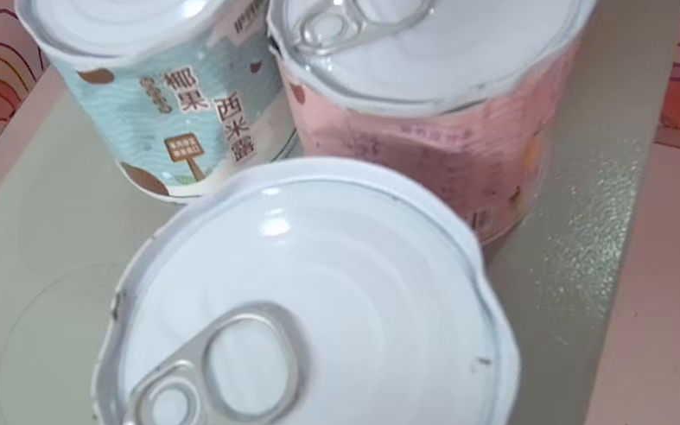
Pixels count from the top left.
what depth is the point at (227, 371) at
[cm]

10.2 cm

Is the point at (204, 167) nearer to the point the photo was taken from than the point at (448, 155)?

No

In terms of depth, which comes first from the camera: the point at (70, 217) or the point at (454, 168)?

The point at (454, 168)

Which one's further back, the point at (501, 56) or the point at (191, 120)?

The point at (191, 120)

